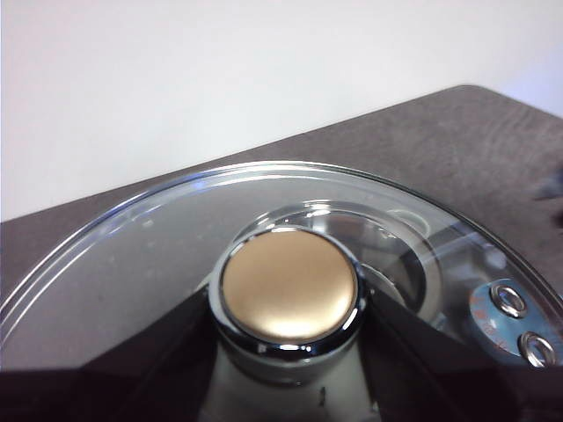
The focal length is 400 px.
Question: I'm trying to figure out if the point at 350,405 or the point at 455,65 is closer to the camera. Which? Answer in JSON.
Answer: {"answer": "point at 350,405"}

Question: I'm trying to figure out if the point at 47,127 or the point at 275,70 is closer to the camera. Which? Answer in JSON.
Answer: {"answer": "point at 47,127"}

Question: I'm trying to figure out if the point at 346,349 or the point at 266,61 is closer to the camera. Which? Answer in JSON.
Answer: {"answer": "point at 346,349"}

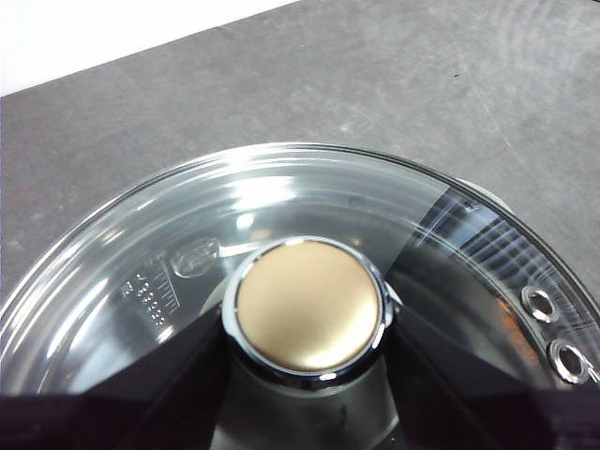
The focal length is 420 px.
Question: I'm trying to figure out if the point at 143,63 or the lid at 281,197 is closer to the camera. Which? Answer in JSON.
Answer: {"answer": "lid at 281,197"}

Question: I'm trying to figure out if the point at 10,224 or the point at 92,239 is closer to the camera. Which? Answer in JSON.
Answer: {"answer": "point at 92,239"}

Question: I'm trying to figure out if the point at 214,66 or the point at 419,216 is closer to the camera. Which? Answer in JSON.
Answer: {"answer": "point at 419,216"}

